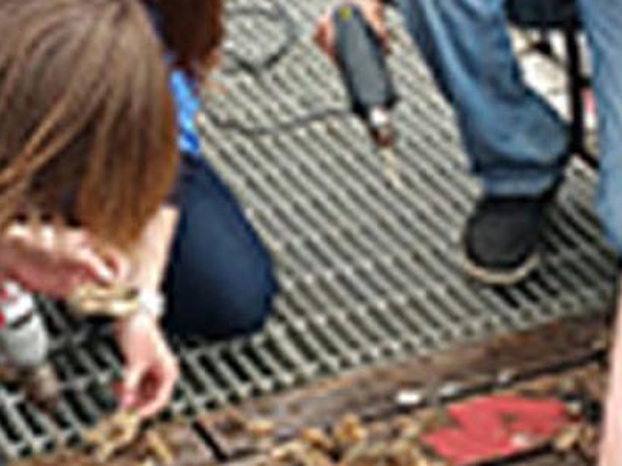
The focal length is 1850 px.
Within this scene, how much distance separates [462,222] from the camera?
394cm

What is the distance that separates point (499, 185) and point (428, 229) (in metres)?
0.23

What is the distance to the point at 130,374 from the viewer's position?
319 cm

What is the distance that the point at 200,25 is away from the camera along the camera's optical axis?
10.6 feet

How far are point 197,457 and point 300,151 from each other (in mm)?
1121

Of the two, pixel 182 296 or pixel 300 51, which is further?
pixel 300 51

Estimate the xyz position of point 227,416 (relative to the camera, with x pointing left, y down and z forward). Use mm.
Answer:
(151, 330, 3352)

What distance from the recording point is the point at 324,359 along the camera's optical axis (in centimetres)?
352

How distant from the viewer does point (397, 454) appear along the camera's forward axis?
3177 millimetres

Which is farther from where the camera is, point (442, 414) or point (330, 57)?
point (330, 57)

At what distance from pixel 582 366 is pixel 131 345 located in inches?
34.1

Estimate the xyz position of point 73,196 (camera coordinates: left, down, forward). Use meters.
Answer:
(0.29, -0.05, 2.28)

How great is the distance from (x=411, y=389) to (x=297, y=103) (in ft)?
3.66

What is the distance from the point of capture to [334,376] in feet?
11.4

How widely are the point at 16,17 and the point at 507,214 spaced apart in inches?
67.0

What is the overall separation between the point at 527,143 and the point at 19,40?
1.69m

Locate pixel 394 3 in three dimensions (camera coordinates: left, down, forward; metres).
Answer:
(-0.17, -0.47, 3.76)

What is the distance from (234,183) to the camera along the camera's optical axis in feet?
13.4

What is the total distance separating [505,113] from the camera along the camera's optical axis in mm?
3707

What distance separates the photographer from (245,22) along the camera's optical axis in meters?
4.66

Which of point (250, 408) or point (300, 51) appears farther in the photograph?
point (300, 51)
